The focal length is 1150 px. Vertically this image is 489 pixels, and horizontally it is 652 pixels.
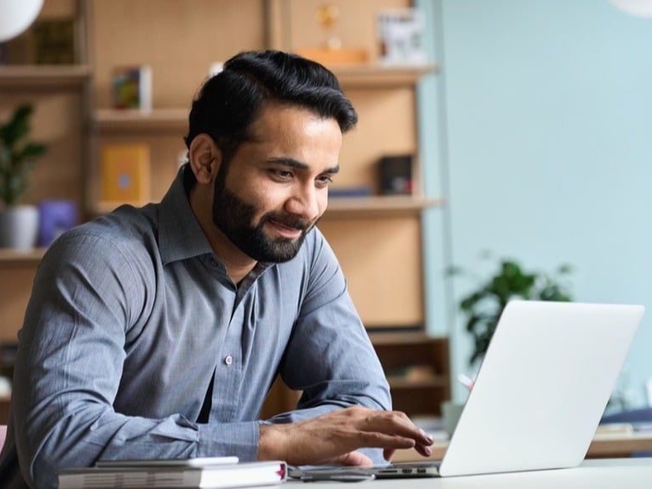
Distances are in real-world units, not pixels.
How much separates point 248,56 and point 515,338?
732 millimetres

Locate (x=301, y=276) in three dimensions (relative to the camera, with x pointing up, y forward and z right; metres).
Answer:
(-0.06, 2.02, -0.04)

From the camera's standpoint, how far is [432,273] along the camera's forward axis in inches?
205

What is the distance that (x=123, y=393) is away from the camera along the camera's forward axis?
1.76 metres

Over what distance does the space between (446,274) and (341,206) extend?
24.4 inches

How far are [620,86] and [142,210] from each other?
3972 mm

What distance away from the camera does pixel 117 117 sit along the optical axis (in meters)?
4.77

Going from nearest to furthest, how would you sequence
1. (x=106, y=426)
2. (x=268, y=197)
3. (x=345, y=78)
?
(x=106, y=426)
(x=268, y=197)
(x=345, y=78)

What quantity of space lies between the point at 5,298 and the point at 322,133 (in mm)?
3477

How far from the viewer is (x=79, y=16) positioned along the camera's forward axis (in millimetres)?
5051

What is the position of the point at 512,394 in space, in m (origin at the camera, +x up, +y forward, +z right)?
(-0.19, 1.48, 0.24)

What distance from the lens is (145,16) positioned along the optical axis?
5.08 m

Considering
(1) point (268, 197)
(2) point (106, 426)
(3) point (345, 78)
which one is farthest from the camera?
(3) point (345, 78)

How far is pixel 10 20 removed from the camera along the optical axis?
3.76 meters

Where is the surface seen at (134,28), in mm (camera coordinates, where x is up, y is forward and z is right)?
(956, 5070, -846)

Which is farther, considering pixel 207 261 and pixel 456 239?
pixel 456 239

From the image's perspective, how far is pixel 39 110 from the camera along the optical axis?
5.04 metres

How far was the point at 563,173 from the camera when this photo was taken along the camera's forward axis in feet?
17.5

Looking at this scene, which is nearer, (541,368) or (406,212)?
(541,368)

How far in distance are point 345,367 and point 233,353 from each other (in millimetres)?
200

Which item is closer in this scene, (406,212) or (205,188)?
(205,188)

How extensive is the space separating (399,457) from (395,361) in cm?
293

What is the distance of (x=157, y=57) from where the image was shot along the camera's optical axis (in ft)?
16.6
